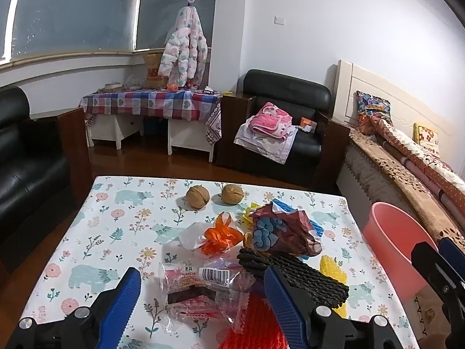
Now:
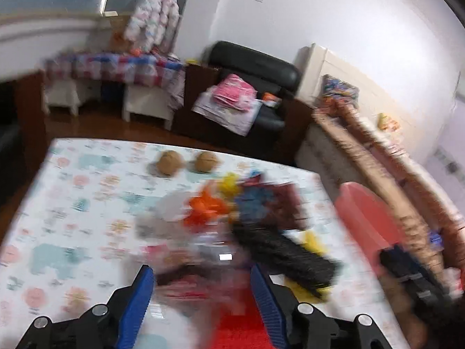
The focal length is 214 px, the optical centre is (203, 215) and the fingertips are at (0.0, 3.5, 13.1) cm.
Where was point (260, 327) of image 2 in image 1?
[263, 345]
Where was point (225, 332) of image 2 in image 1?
[226, 348]
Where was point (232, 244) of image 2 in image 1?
[238, 269]
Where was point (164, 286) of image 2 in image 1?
[176, 304]
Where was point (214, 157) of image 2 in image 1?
[238, 190]
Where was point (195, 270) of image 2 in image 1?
[204, 291]
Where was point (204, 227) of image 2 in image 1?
[220, 254]
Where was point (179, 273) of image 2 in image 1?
[190, 293]
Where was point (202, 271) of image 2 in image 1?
[210, 292]
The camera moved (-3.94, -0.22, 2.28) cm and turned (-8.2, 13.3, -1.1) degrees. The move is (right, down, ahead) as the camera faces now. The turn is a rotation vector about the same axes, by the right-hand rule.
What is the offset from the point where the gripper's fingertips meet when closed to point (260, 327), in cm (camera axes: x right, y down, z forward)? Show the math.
In image 1: (263, 345)
Lens distortion: large, but it has little effect on this depth
Without the rotation = (263, 345) rotated by (8.2, -13.3, 1.1) degrees = (207, 303)
Disparity in x = 207 - 260 = -53 px
Pixels from centre = 207 - 203 = 4 px
Depth = (focal length · move right - pixels from centre · move ahead) / disparity = (214 · (-3.94) - 4 · 2.28) / (-53) = (-843.16 - 9.12) / (-53) = -852.28 / (-53) = 16.1 cm
Right of the camera ≈ 4.9 cm
Down from the camera ≈ 9.7 cm
Offset = (right, down, depth) - fingertips = (4.9, 9.7, 16.1) - (0.0, 3.5, 13.1) = (4.9, 6.2, 3.0) cm
Between the fingers? no
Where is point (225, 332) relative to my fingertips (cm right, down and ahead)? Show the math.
In image 1: (226, 348)
Lens distortion: large, but it has little effect on this depth
Without the rotation = (226, 348) rotated by (8.2, -13.3, 1.1) degrees = (174, 309)
Disparity in x = 174 - 225 = -51 px
Pixels from centre = 174 - 203 = -29 px
Depth = (focal length · move right - pixels from centre · move ahead) / disparity = (214 · (-3.94) - (-29) · 2.28) / (-51) = (-843.16 - (-66.12)) / (-51) = -777.04 / (-51) = 15.2 cm
Right of the camera ≈ 1.7 cm
Down from the camera ≈ 9.4 cm
Offset = (right, down, depth) - fingertips = (1.7, 9.4, 15.2) - (0.0, 3.5, 13.1) = (1.7, 5.9, 2.1) cm
Between the fingers? no
